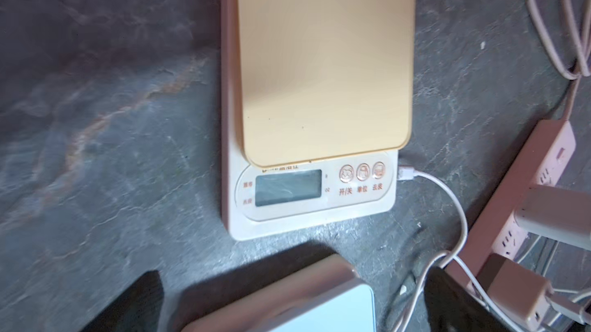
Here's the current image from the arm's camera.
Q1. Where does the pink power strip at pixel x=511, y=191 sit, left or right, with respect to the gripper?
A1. Right.

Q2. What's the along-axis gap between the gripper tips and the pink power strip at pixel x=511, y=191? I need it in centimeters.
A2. 17.2 cm forward.

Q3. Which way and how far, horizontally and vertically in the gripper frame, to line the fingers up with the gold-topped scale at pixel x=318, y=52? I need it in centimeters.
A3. Shift 1.6 cm right and 5.1 cm up.

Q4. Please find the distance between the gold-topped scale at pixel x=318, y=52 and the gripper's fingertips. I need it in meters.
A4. 0.114 m from the fingertips.

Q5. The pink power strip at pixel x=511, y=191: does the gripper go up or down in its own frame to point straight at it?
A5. You'd move down.

